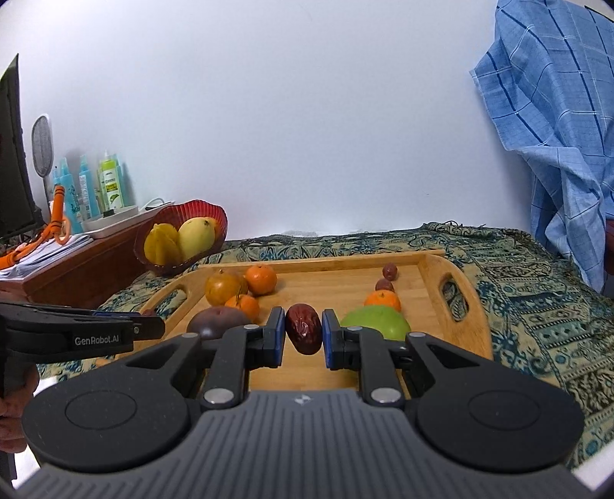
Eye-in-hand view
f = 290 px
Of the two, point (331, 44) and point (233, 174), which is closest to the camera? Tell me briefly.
Point (331, 44) is closest.
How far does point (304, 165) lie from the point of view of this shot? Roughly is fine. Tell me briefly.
I'd say 69cm.
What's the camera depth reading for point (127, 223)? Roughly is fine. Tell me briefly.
Approximately 60cm.
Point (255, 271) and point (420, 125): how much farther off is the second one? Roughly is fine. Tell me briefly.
Around 24cm deeper.
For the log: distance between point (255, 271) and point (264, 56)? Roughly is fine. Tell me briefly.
I'd say 58cm.
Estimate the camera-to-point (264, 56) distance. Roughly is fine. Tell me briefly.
It's 61cm away.
